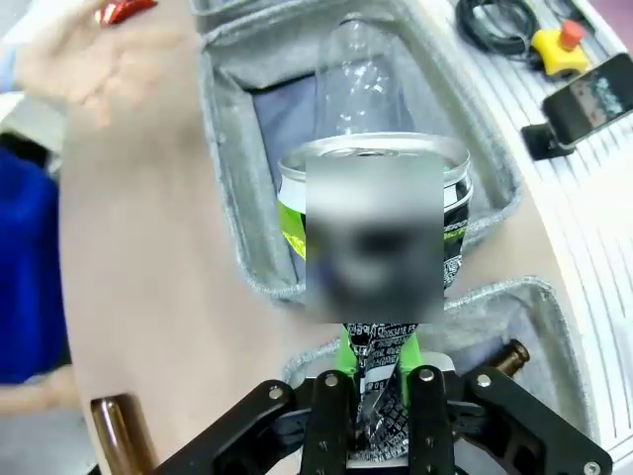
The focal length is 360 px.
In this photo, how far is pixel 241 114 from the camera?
0.36m

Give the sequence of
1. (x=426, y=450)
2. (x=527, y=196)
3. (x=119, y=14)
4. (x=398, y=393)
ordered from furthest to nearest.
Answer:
(x=119, y=14) > (x=527, y=196) > (x=398, y=393) > (x=426, y=450)

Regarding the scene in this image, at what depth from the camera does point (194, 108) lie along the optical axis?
42.7cm

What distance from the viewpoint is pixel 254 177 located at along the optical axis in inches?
13.85

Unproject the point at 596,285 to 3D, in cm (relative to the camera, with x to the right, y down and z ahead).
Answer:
(39.5, 6.0, 39.4)

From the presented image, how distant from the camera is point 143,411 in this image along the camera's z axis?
356 millimetres

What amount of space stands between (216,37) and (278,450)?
1.214 ft

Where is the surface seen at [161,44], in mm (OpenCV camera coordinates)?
(-248, -319, 477)

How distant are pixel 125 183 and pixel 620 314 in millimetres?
717

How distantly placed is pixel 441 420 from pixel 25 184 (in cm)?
61.4

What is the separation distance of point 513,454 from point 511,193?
0.678ft

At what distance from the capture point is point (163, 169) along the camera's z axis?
1.364ft

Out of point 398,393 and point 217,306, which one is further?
point 217,306

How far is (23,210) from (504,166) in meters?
0.60

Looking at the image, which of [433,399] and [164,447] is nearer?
[433,399]

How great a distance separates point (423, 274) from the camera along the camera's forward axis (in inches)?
3.70

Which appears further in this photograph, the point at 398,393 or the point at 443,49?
the point at 443,49

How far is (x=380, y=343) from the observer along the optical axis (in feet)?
0.35

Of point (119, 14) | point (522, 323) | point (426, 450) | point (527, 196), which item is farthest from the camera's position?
point (119, 14)

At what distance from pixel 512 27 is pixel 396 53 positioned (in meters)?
0.32

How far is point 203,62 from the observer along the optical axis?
315mm

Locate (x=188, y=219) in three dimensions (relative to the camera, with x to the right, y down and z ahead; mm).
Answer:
(-147, -27, 392)

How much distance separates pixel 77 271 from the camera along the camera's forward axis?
0.42 metres
